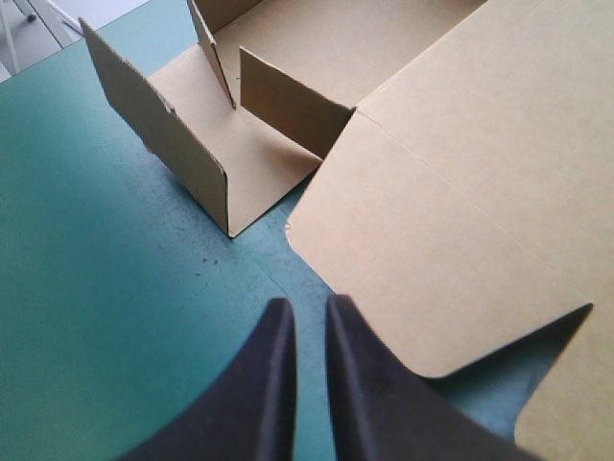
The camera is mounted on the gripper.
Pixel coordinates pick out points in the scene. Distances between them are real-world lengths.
As the crow flies, the spot at (x=416, y=181) to the spot at (x=319, y=388) is 14.3 centimetres.
As the crow flies, the spot at (x=562, y=216) to the spot at (x=389, y=102) is 11.6 centimetres.
As the crow flies, the spot at (x=393, y=67) to the spot at (x=136, y=356) is 34.0 centimetres.
The nearer to the camera, of the spot at (x=393, y=67) and the spot at (x=321, y=400), is the spot at (x=321, y=400).
Looking at the spot at (x=562, y=216) and the spot at (x=389, y=102), the camera sits closer to the spot at (x=562, y=216).
Between the spot at (x=416, y=181) and the spot at (x=136, y=356), the more distant from the lens is the spot at (x=136, y=356).
The camera depth at the spot at (x=319, y=388) is 30.0 centimetres.
